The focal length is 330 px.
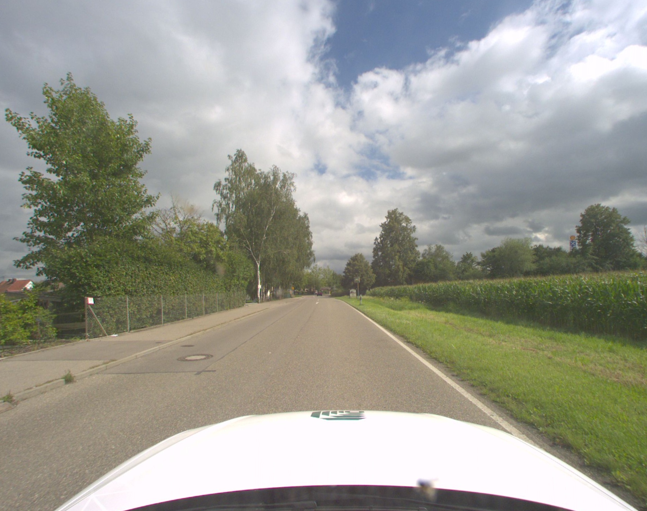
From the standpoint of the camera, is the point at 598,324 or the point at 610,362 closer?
the point at 610,362

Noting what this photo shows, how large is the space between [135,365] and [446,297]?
2130 centimetres

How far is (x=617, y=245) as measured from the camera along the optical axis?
74945mm

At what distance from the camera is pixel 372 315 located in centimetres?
1714

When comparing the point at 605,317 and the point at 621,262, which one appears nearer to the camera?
the point at 605,317

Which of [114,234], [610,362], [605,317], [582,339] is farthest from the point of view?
[114,234]

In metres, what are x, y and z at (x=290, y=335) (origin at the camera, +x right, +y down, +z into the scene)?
(-1.09, 2.61, 10.59)

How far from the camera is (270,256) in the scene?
37500mm

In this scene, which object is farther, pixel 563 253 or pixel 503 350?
pixel 563 253

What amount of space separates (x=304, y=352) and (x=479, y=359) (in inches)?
149

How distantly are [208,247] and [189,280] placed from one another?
2.74 metres

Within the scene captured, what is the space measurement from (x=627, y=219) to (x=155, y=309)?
101 metres

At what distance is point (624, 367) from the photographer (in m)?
5.35

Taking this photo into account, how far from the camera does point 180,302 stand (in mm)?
16230

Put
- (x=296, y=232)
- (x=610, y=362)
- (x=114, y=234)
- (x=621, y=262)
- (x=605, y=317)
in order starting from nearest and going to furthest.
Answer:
(x=610, y=362), (x=605, y=317), (x=114, y=234), (x=296, y=232), (x=621, y=262)

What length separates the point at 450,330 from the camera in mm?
10424

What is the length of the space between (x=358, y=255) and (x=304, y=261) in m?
23.1

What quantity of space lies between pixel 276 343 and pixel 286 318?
8.03 metres

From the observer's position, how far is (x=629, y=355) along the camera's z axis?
6346 mm

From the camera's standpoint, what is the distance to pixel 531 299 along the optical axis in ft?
45.1

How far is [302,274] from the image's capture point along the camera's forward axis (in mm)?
57705

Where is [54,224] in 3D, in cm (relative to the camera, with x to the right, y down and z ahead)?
(-965, -107, 1218)

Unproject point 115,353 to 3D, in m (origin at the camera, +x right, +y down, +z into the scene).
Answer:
(-4.73, 2.22, 7.40)
